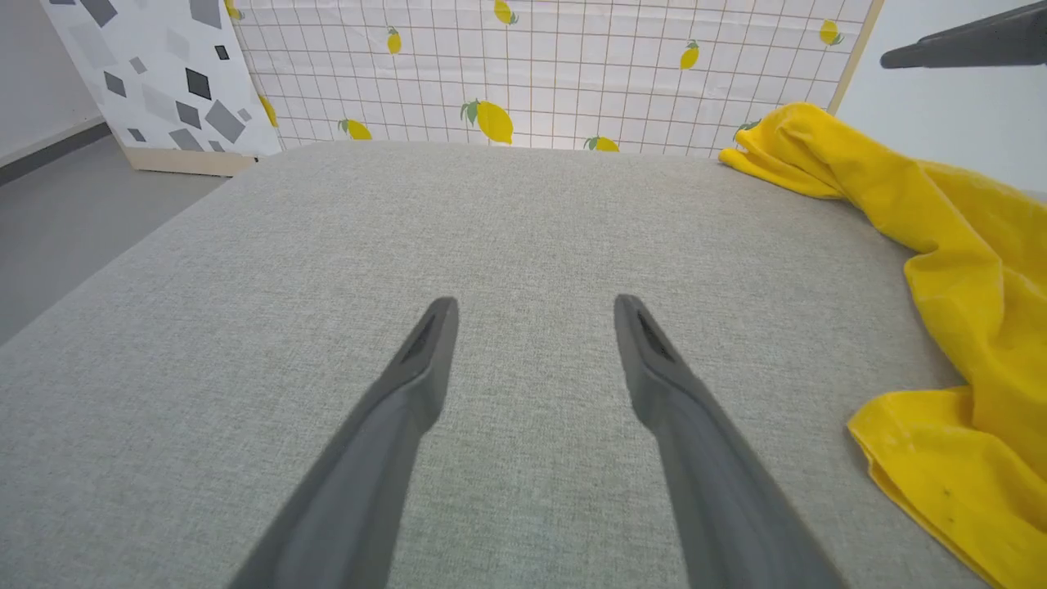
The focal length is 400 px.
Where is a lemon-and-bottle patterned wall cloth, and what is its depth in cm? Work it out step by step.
Position in the image: (644, 76)
Edges: (253, 78), (839, 78)
Size in pixels = 839 - 253 = 586 px
Real size ~ 124.0 cm
Depth = focal length * real size / size in pixels = 400 * 124.0 / 586 = 84.6 cm
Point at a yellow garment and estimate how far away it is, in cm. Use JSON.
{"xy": [954, 440], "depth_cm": 14.2}
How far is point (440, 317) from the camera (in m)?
0.10
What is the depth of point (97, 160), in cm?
122.4
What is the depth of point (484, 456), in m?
0.16
